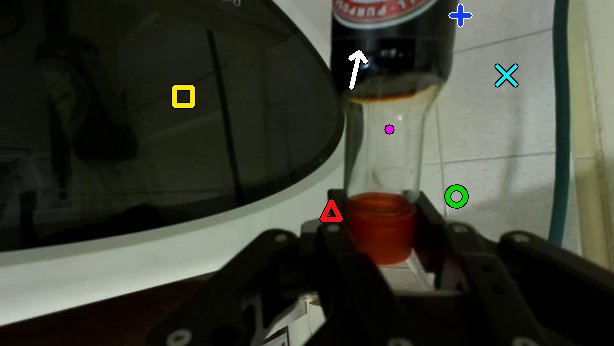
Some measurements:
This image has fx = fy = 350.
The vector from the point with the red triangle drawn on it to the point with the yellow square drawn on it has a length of 127 mm.
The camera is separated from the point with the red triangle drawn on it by 147 mm.
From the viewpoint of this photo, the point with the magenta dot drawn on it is 133 mm away.
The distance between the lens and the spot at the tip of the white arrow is 120 mm.
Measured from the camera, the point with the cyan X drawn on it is 321 mm away.
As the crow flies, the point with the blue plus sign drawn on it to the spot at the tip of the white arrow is 276 mm.
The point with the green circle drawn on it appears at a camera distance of 348 mm.
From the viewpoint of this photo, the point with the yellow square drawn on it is 216 mm away.
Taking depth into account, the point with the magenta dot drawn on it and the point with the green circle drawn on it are 246 mm apart.
